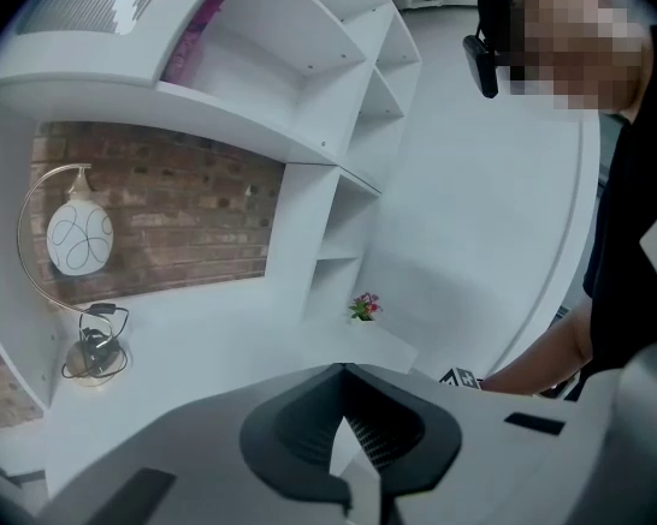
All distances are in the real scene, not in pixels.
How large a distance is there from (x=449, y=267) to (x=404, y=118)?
65.0 cm

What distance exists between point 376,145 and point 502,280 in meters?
0.761

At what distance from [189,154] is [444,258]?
99.8 cm

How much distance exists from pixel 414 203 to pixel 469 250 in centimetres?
32.2

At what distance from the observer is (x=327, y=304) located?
79.9cm

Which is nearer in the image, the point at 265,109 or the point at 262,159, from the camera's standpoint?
the point at 265,109

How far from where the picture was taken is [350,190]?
710mm

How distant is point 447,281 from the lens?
0.694 m

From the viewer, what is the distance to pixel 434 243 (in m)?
0.720

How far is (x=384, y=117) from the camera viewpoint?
0.620 m

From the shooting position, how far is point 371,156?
68.0 centimetres

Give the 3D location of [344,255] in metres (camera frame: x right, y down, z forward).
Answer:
(0.058, -0.026, 0.647)

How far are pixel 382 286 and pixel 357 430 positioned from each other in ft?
2.777

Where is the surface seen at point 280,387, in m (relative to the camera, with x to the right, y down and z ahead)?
(-0.023, 0.058, 0.072)

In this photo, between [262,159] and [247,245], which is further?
[247,245]

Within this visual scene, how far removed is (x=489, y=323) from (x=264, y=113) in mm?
1145

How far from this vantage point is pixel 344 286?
0.809m

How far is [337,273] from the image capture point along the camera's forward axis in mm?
825

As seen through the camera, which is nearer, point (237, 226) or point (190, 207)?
point (190, 207)

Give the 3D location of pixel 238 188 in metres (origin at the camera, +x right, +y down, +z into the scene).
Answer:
(-0.315, -0.263, 0.586)

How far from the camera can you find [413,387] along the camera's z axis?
69mm
